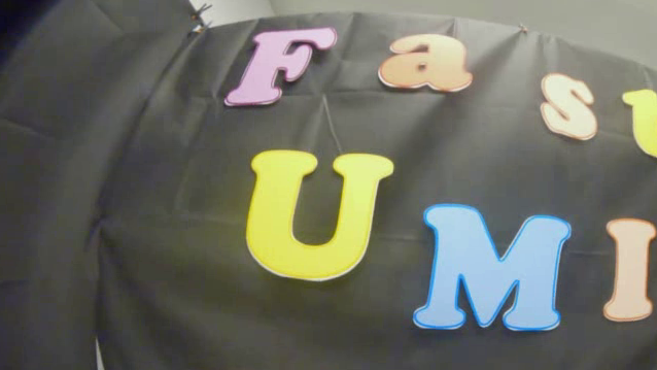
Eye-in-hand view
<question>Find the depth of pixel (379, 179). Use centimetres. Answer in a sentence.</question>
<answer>From the lens, pixel (379, 179) is about 77.3 centimetres away.</answer>
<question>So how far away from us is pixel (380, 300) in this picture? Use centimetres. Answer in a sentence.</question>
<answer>In this image, the depth of pixel (380, 300) is roughly 68.7 centimetres.</answer>
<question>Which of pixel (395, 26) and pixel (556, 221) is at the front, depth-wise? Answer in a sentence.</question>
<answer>Comparing pixel (395, 26) and pixel (556, 221), the smaller distance from the camera belongs to pixel (556, 221).</answer>
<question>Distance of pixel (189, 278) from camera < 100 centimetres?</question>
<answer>Yes.</answer>
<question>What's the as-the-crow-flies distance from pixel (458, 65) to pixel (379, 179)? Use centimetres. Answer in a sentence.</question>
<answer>Pixel (458, 65) and pixel (379, 179) are 44.7 centimetres apart.</answer>
